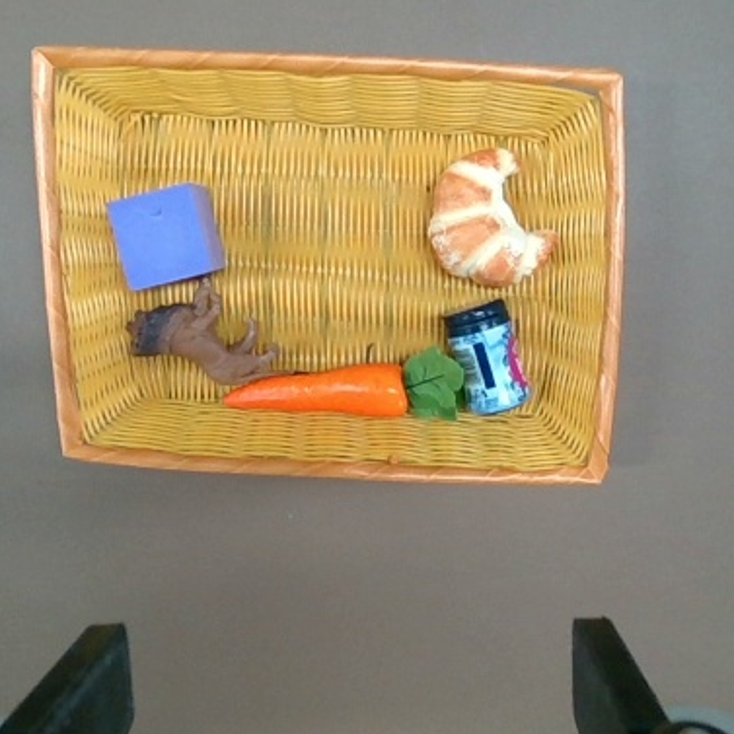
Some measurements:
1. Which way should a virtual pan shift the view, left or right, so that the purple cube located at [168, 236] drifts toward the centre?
left
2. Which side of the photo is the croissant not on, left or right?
left
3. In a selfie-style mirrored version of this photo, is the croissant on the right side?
no
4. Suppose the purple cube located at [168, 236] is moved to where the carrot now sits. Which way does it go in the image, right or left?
right
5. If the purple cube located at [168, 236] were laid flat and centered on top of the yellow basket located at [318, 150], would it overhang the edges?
no
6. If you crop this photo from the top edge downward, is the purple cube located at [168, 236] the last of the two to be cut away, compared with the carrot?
no
